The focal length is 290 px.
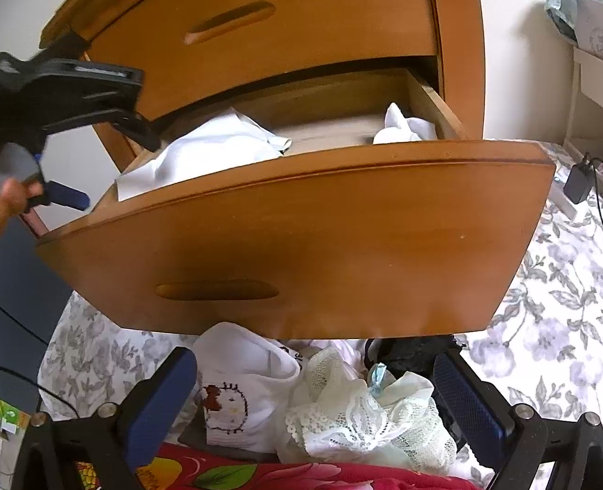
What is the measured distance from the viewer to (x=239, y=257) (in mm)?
149

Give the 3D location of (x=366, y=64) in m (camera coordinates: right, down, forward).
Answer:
(0.083, -0.243, 0.319)

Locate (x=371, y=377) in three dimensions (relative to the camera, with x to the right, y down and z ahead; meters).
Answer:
(0.061, 0.116, 0.226)

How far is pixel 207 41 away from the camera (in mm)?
225

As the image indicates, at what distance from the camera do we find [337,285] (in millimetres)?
156

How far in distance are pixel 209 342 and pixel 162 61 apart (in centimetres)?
29.3

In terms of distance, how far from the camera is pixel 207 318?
0.214m

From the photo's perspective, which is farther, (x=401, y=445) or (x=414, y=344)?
(x=414, y=344)

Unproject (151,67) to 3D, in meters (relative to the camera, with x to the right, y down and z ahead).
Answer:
(-0.170, -0.203, 0.244)

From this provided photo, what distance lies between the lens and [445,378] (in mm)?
90

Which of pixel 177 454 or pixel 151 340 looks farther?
pixel 151 340

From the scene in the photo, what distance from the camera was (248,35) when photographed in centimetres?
22.0

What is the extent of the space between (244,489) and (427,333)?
161mm

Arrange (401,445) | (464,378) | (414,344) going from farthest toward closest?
1. (414,344)
2. (401,445)
3. (464,378)

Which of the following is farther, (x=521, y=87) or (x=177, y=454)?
(x=521, y=87)

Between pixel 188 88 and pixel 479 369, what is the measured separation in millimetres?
454

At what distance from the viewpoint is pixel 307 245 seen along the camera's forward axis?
135 mm

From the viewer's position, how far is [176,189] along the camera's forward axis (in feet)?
0.420

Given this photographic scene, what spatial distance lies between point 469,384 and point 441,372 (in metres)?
0.021

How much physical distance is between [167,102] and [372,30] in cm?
23.6

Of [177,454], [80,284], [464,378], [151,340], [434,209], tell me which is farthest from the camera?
[151,340]

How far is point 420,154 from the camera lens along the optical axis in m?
0.095

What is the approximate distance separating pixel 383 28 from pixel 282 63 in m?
0.104
